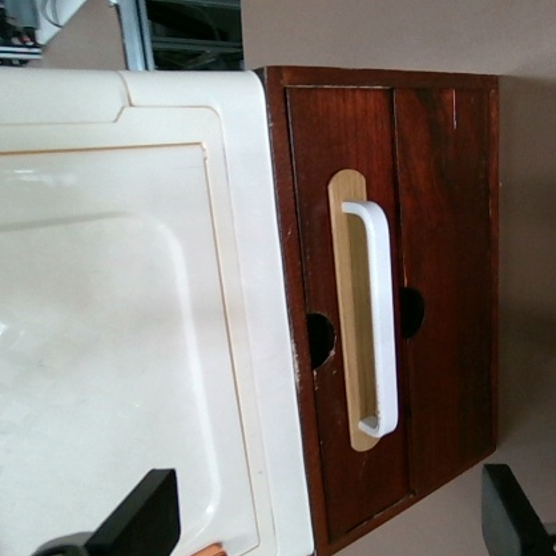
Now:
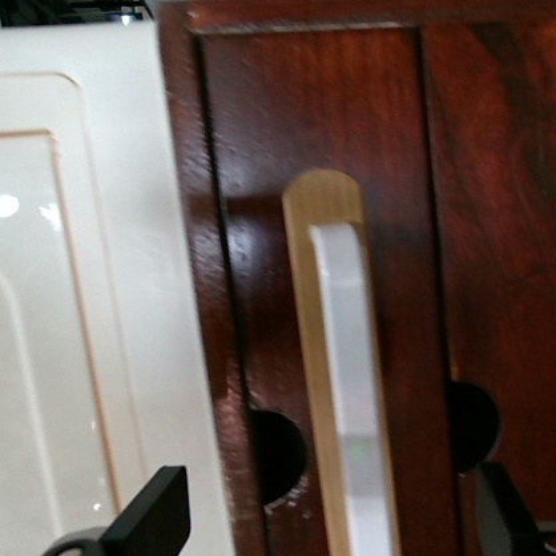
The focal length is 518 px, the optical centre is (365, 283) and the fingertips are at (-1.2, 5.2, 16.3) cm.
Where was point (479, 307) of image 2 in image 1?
[416, 246]
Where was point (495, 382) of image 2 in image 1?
[423, 286]
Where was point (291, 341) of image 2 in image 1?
[329, 271]
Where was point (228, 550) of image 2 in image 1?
[294, 399]
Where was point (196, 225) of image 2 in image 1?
[283, 202]
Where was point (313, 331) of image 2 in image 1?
[342, 264]
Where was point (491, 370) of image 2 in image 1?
[421, 280]
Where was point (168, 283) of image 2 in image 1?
[266, 239]
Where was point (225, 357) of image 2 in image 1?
[296, 282]
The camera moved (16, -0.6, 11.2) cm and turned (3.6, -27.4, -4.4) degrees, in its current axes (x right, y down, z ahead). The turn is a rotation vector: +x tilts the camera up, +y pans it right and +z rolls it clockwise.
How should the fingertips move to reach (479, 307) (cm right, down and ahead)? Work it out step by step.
In image 1: (416, 246)
Lens distortion: small
Corrected for the turn = (416, 246) rotated by (-3.6, 27.4, 4.4) degrees = (703, 291)
Parallax in x = 703 − 479 = 224 px
Pixels from centre = 703 − 365 = 338 px
Depth = (focal length × move right − pixels from centre × move ahead) ÷ parallax = (518 × 16 − 338 × 11.2) ÷ 224 = (8288 − 3785.6) ÷ 224 = 4502.4 ÷ 224 = 20.1 cm
Right of the camera = (x − centre x) × depth ÷ focal length = (479 − 365) × 20.1 ÷ 518 = 4.4 cm
Down from the camera = (y − centre y) × depth ÷ focal length = (307 − 283) × 20.1 ÷ 518 = 0.9 cm
Offset = (right, down, depth) − fingertips = (4.4, 0.9, 20.1) − (-1.2, 5.2, 16.3) = (5.6, -4.3, 3.8) cm
If I closed now, would that point be between the fingertips? no
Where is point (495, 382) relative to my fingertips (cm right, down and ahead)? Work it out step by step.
In image 1: (423, 286)
Lens distortion: small
Corrected for the turn = (423, 286) rotated by (-3.6, 27.4, 4.4) degrees = (710, 339)
Parallax in x = 710 − 495 = 215 px
Pixels from centre = 710 − 365 = 345 px
Depth = (focal length × move right − pixels from centre × move ahead) ÷ parallax = (518 × 16 − 345 × 11.2) ÷ 215 = (8288 − 3864) ÷ 215 = 4424 ÷ 215 = 20.6 cm
Right of the camera = (x − centre x) × depth ÷ focal length = (495 − 365) × 20.6 ÷ 518 = 5.2 cm
Down from the camera = (y − centre y) × depth ÷ focal length = (382 − 283) × 20.6 ÷ 518 = 3.9 cm
Offset = (right, down, depth) − fingertips = (5.2, 3.9, 20.6) − (-1.2, 5.2, 16.3) = (6.4, -1.3, 4.3) cm
If I closed now, would that point be between the fingertips? no
